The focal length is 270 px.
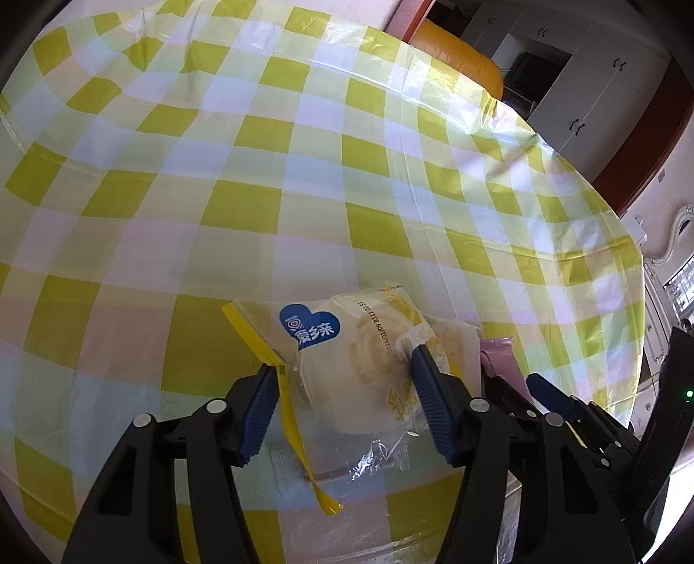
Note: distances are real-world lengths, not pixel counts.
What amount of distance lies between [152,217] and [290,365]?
144 millimetres

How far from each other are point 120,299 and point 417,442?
187 millimetres

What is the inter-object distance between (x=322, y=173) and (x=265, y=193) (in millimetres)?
64

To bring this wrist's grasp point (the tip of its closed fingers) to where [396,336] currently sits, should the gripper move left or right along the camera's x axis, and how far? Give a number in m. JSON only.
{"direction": "right", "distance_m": 0.023}

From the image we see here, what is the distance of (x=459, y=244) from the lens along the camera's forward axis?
259 millimetres

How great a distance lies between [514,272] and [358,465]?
274mm

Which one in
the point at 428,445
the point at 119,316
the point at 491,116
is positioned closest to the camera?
the point at 119,316

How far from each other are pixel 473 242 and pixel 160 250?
290 millimetres

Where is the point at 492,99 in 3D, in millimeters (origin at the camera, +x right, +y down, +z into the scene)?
(260, -341, 337)

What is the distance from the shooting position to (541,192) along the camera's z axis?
348 millimetres

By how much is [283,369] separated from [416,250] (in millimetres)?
160

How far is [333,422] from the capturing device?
0.107 metres

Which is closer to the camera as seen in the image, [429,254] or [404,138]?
[429,254]

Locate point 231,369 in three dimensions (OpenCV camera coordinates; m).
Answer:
(-0.058, 0.040, 0.120)

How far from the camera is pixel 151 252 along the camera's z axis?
0.439ft

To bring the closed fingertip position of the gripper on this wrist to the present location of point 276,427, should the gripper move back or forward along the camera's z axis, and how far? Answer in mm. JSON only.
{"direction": "back", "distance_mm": 19}

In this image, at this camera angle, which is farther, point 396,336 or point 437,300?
point 437,300

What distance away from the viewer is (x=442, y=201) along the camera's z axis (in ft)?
0.944

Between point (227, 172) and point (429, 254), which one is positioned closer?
point (227, 172)

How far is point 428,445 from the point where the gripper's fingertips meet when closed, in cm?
7.3

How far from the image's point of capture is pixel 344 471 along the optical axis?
0.356 feet

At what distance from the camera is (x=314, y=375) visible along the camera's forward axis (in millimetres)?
110

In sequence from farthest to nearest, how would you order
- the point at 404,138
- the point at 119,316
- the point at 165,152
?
the point at 404,138 → the point at 165,152 → the point at 119,316

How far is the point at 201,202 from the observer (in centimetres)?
16.8

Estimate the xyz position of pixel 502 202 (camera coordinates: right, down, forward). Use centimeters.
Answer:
(22.6, -12.6, 32.9)

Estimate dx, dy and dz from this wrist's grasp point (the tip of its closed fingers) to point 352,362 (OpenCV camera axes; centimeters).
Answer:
(0.2, -0.3, -1.6)

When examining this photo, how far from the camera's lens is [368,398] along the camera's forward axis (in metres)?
0.111
